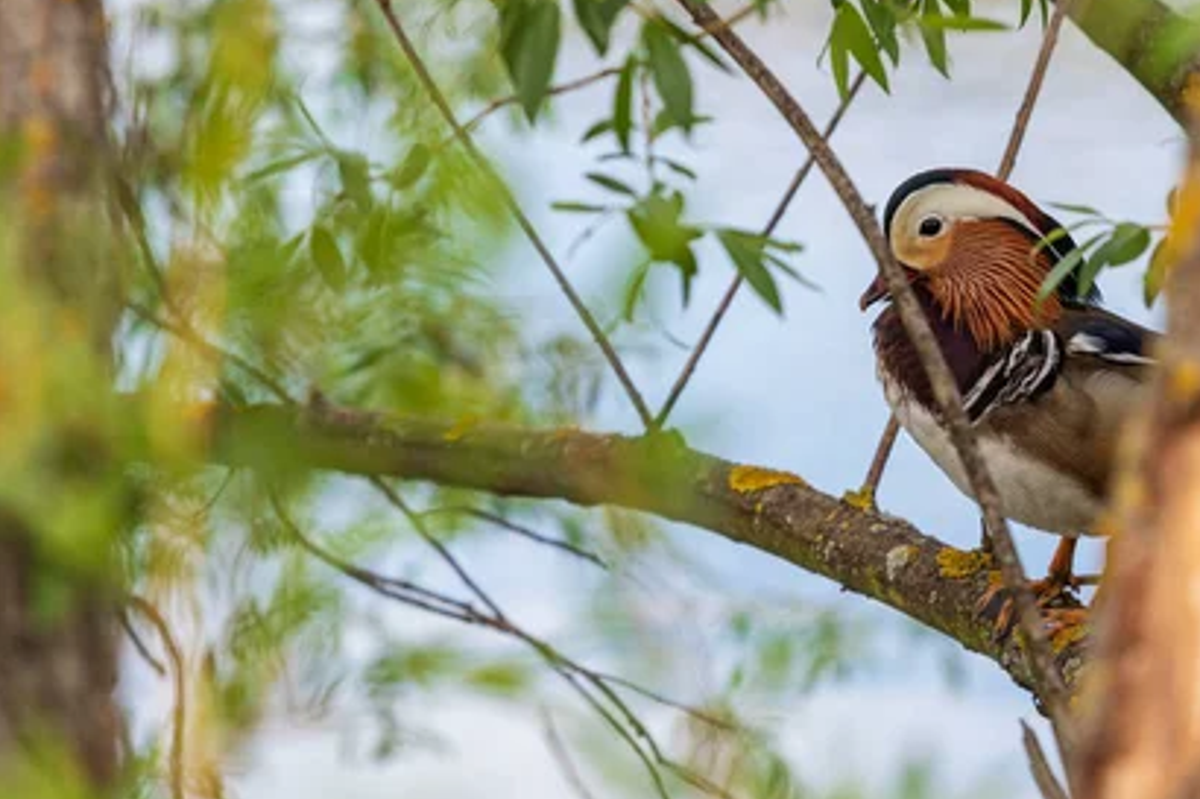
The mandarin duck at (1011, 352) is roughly 0.5 ft across.
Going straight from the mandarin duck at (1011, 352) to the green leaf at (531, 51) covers 2.3 ft.
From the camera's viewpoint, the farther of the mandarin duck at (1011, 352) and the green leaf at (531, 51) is the mandarin duck.
